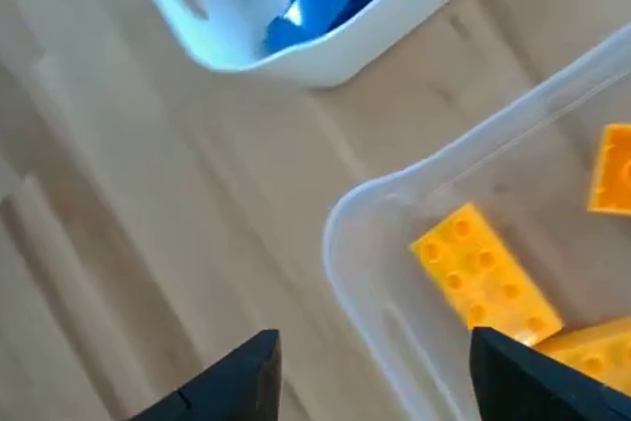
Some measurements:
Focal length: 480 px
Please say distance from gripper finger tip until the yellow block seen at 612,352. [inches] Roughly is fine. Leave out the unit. 5
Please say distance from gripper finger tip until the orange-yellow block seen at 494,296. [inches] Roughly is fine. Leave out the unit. 4
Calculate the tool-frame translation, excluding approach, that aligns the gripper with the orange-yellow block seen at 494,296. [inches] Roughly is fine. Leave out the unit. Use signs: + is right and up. (2, -1)
